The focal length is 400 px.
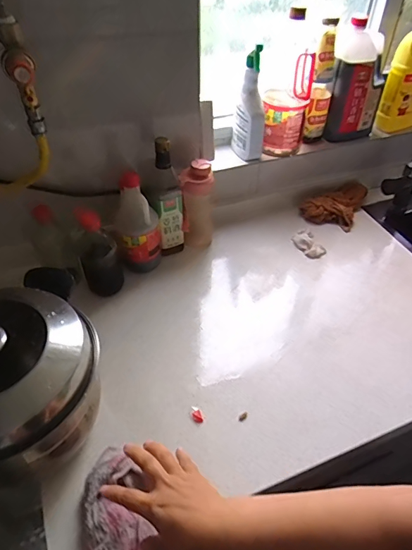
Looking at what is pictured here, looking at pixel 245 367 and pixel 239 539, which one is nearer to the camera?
pixel 239 539

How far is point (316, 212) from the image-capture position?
100.9 cm

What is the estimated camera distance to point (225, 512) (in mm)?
409

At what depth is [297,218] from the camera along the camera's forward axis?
3.510 feet

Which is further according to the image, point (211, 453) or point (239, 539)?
point (211, 453)

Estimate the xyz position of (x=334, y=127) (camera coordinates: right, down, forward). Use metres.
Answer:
(0.324, -0.371, 1.001)

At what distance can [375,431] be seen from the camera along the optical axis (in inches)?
24.84

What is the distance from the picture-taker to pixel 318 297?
0.830 metres

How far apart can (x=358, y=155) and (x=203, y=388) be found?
0.756 metres

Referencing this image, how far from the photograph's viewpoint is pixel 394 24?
0.974m

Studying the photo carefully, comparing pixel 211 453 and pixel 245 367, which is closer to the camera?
pixel 211 453

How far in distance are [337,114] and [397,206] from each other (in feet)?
0.994

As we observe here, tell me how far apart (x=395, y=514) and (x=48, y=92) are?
3.032 feet

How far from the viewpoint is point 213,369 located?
0.710 meters

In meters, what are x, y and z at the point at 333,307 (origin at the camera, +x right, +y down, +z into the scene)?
(0.262, 0.067, 0.813)

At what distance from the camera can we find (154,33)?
73.3 cm

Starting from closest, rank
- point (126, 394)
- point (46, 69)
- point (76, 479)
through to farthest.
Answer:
point (76, 479) < point (126, 394) < point (46, 69)

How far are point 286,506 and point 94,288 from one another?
0.559 meters

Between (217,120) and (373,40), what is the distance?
1.287 feet

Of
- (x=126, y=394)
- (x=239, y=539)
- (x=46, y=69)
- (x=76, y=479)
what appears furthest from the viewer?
(x=46, y=69)

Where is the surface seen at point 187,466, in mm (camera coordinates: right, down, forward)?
(-23, 238, 495)

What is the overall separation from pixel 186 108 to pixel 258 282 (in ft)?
2.078

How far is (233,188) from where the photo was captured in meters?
1.018
